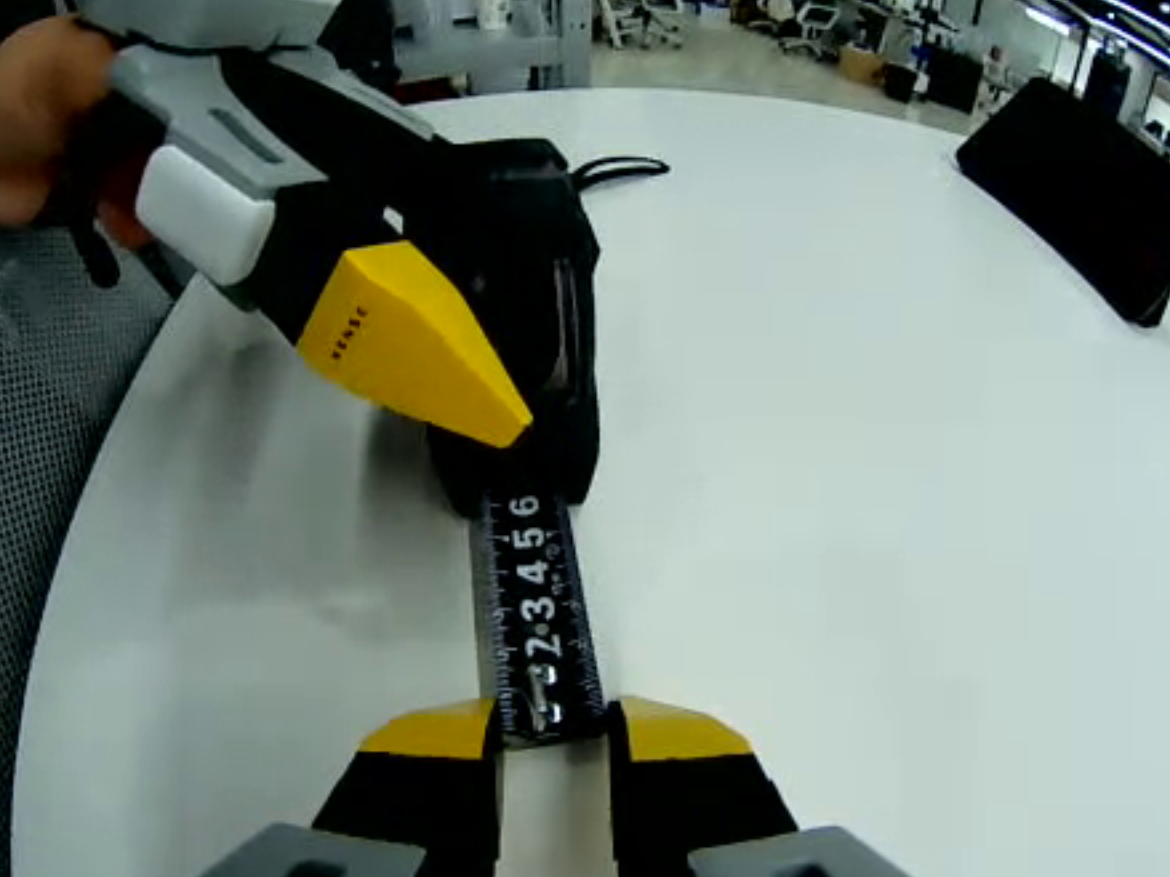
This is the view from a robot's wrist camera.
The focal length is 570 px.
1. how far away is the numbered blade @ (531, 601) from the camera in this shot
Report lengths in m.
Approximately 0.126m.
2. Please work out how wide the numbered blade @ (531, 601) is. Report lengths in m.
0.024m
